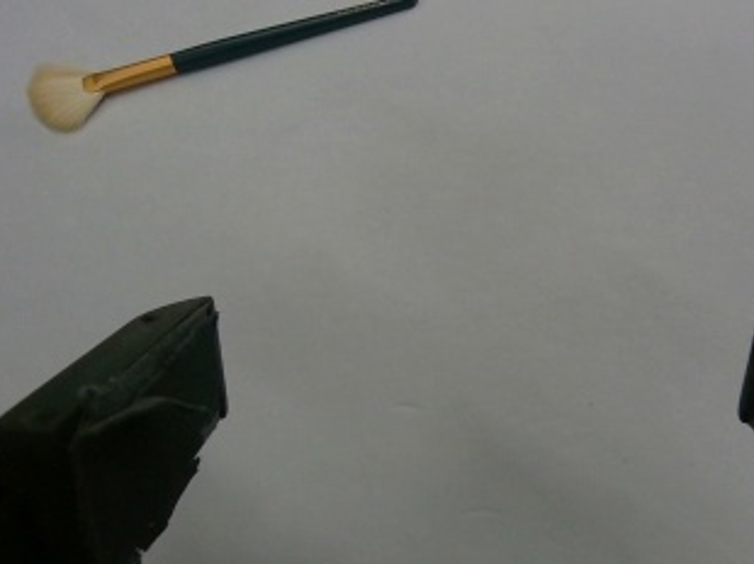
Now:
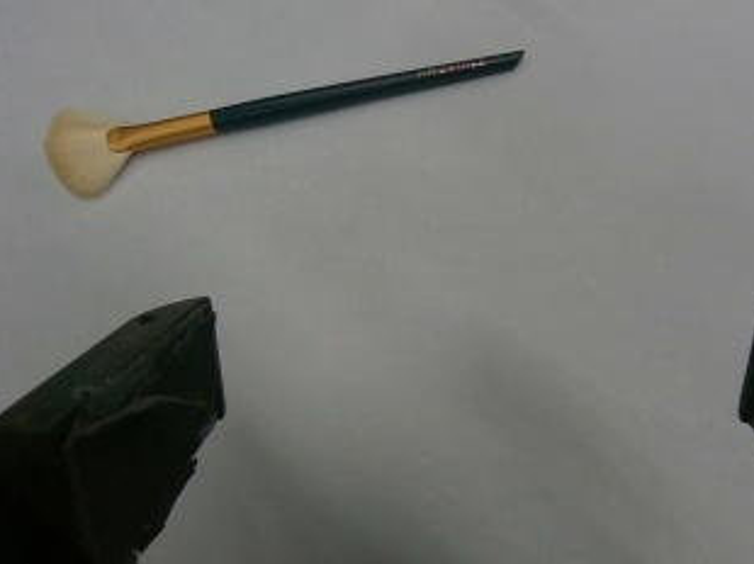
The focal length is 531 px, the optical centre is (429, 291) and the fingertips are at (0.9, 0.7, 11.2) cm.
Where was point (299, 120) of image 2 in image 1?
[245, 59]
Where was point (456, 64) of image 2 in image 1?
[366, 4]
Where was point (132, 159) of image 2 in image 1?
[105, 99]
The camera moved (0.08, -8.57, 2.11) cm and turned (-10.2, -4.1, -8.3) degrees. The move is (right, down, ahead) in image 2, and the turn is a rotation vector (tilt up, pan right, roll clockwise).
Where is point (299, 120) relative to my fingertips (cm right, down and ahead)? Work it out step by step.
In image 1: (245, 59)
Lens distortion: small
With the camera's turn undone = (245, 59) rotated by (10.2, 4.1, 8.3) degrees = (315, -82)
Parallax in y = -82 - 120 = -202 px
Pixels from centre = -82 - 291 = -373 px
Depth = (focal length * move down - pixels from centre * move ahead) / parallax = (531 * (-8.57) - (-373) * 2.11) / (-202) = (-4550.67 - (-787.03)) / (-202) = -3763.64 / (-202) = 18.6 cm
Right of the camera = (x - centre x) * depth / focal length = (299 - 429) * 18.6 / 531 = -4.6 cm
Down from the camera = (y - centre y) * depth / focal length = (120 - 291) * 18.6 / 531 = -6.0 cm
Offset = (right, down, depth) - fingertips = (-4.6, -6.0, 18.6) - (0.9, 0.7, 11.2) = (-5.5, -6.7, 7.4) cm
Between the fingers? no
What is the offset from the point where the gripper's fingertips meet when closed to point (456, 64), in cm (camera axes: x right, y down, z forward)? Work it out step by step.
In image 1: (366, 4)
Lens distortion: small
With the camera's turn undone = (366, 4) rotated by (10.2, 4.1, 8.3) degrees = (453, -136)
Parallax in y = -136 - 64 = -200 px
Pixels from centre = -136 - 291 = -427 px
Depth = (focal length * move down - pixels from centre * move ahead) / parallax = (531 * (-8.57) - (-427) * 2.11) / (-200) = (-4550.67 - (-900.97)) / (-200) = -3649.7 / (-200) = 18.2 cm
Right of the camera = (x - centre x) * depth / focal length = (456 - 429) * 18.2 / 531 = 0.9 cm
Down from the camera = (y - centre y) * depth / focal length = (64 - 291) * 18.2 / 531 = -7.8 cm
Offset = (right, down, depth) - fingertips = (0.9, -7.8, 18.2) - (0.9, 0.7, 11.2) = (0.0, -8.5, 7.0) cm
Between the fingers? no
